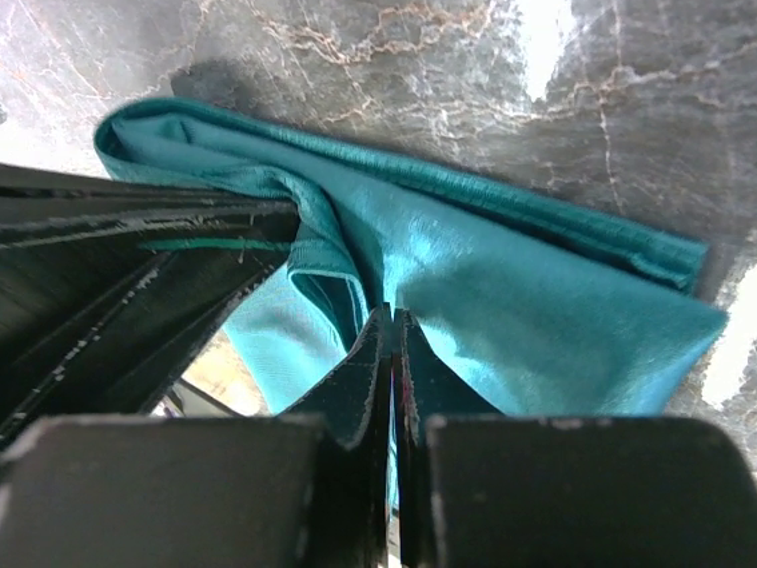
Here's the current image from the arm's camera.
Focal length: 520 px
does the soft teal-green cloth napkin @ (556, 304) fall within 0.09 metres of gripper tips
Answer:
yes
